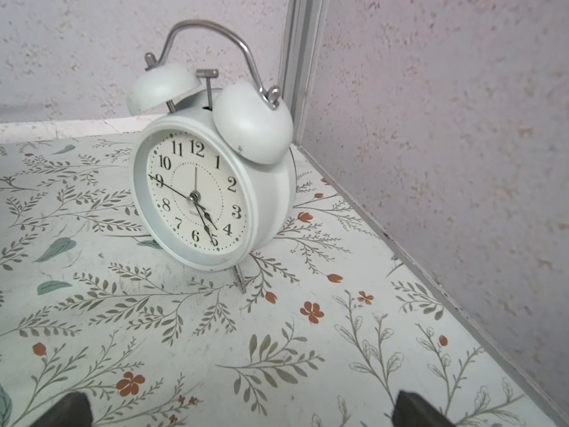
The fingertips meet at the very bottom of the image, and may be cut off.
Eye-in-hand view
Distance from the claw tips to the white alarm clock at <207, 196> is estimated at 5.6 inches.
